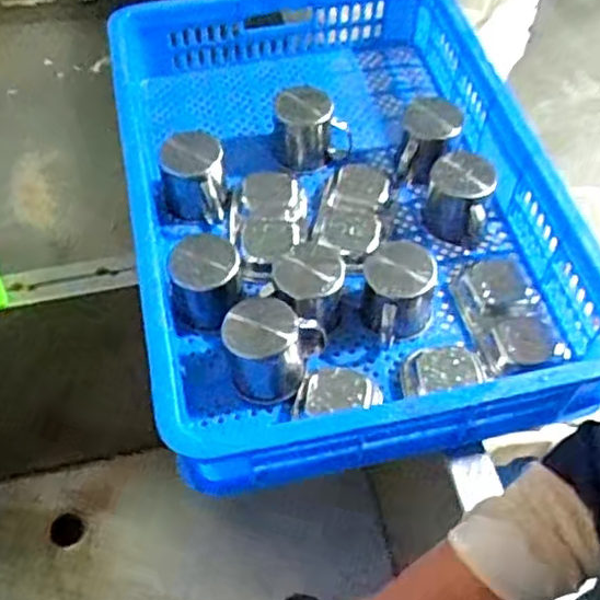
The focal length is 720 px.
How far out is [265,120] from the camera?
0.85 m

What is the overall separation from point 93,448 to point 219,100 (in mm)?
503

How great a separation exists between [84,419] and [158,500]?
175 millimetres

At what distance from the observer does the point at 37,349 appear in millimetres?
809

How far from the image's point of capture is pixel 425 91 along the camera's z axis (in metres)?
0.89

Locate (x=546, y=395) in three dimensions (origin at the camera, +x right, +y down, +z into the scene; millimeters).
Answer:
(203, 79, 590)

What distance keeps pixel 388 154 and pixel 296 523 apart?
569 mm

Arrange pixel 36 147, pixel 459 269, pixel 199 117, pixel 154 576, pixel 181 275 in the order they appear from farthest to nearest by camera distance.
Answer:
pixel 36 147
pixel 154 576
pixel 199 117
pixel 459 269
pixel 181 275

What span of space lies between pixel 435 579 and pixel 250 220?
0.42 m

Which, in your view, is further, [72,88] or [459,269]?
[72,88]

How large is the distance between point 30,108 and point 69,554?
2.519 feet

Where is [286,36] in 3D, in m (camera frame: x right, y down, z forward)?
(-0.017, -0.324, 0.895)

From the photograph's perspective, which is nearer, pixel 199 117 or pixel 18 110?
pixel 199 117

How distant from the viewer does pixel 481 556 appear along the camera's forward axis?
0.43 m

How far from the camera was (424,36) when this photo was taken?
2.929 feet

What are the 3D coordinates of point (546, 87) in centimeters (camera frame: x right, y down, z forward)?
(74.4, -64.1, 218.0)

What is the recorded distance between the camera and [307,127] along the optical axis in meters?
0.79

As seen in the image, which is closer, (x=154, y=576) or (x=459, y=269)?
(x=459, y=269)

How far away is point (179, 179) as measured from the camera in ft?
2.44

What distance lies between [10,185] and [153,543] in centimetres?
65.6

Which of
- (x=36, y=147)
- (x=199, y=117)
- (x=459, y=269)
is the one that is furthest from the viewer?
(x=36, y=147)

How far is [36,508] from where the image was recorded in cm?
97.5

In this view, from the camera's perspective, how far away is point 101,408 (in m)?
0.94
